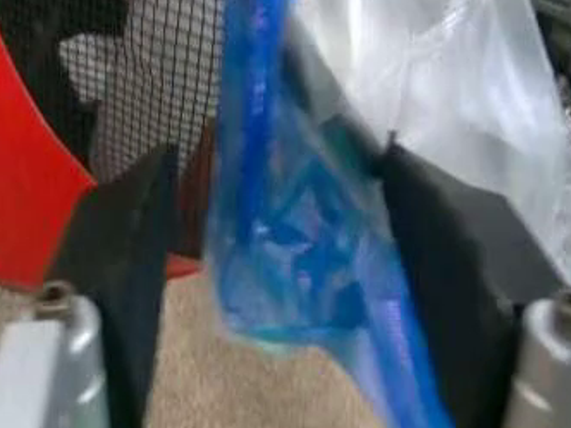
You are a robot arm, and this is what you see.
**Question:** How far into the scene is the spot at (251, 112), counting from the camera? In millimeters, please. Number only.
**Answer:** 121

**Question:** Q: distance between the spot at (277, 370) and the spot at (294, 136)? In millimeters, please. Number only.
**Answer:** 459

**Question:** What's the z-distance of the spot at (468, 66) from the camera? In millimeters, please. Number only.
**Answer:** 153

